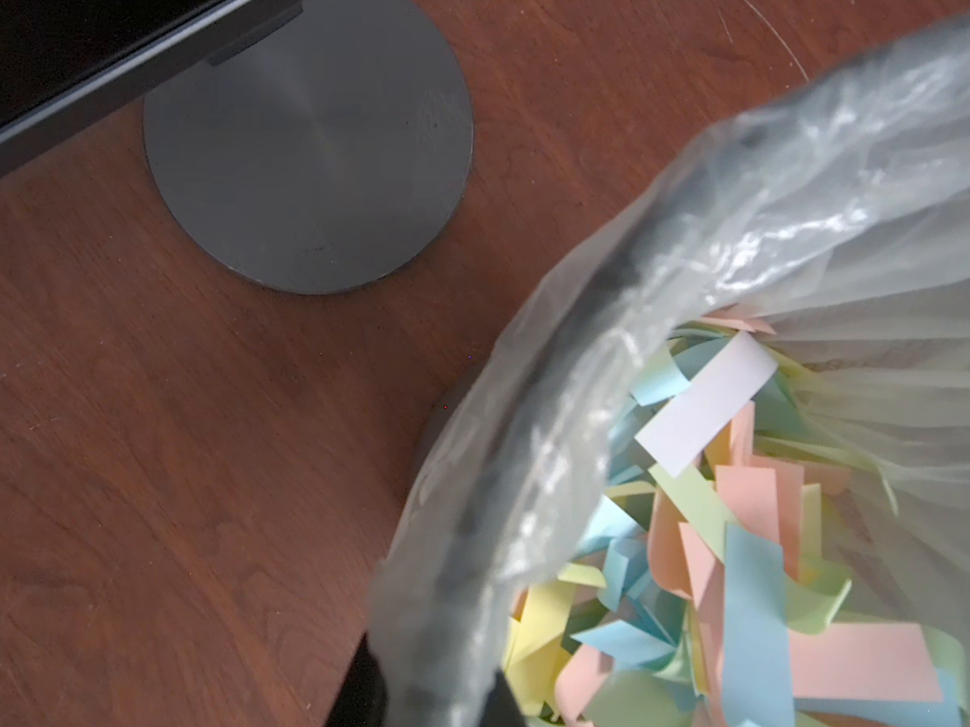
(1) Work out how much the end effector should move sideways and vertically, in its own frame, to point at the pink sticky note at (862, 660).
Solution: Right 5.0 in, down 2.5 in.
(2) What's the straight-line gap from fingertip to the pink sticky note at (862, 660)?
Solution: Approximately 5.8 in.
